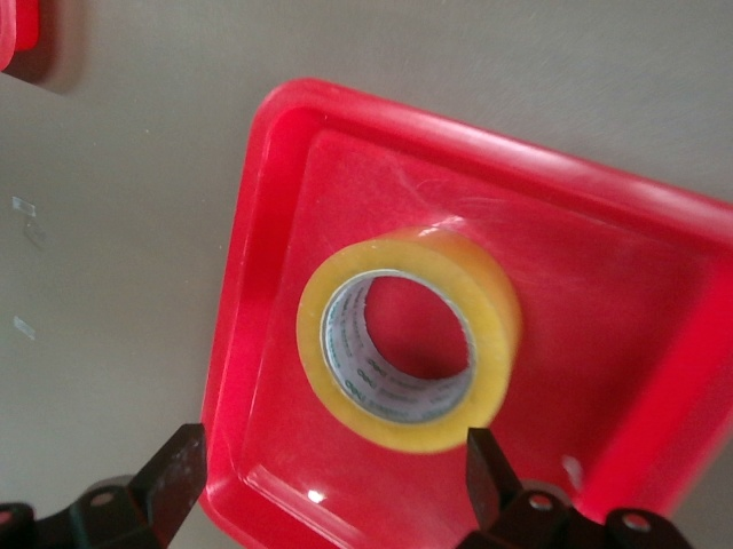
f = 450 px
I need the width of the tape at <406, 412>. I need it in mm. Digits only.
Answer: 111
